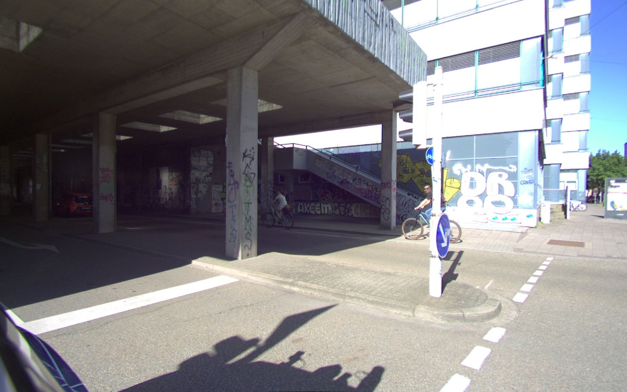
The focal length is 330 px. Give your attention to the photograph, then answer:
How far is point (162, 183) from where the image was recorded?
24342mm

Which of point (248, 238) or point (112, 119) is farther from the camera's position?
point (112, 119)

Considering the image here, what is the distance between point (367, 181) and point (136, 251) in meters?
10.8

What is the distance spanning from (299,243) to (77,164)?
33.7m

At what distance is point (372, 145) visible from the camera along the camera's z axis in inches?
704

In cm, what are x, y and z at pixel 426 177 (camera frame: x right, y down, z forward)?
(583, -82, 1614)

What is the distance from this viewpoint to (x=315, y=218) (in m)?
18.9

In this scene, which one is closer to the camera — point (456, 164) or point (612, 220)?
point (456, 164)

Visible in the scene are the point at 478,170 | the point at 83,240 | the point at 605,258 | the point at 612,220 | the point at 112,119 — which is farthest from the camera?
the point at 612,220

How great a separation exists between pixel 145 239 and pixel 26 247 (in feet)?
10.2

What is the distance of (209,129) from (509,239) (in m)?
14.4

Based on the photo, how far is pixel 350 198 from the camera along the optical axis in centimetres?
1862

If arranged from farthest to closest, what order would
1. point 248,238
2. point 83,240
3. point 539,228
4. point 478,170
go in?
point 478,170
point 539,228
point 83,240
point 248,238

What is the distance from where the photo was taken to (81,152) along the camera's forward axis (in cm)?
2732

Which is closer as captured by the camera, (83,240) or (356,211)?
(83,240)

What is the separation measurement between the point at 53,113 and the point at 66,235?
5551mm

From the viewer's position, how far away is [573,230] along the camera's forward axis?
1316cm

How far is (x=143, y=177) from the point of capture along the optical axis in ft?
85.1

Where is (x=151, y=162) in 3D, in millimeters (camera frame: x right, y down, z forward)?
(-12199, -2411, 25199)

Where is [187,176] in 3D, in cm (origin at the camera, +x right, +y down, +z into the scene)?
(-820, -118, 2201)

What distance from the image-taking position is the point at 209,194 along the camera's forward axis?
23041 mm

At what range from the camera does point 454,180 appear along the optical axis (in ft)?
50.4

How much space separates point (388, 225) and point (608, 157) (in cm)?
6889
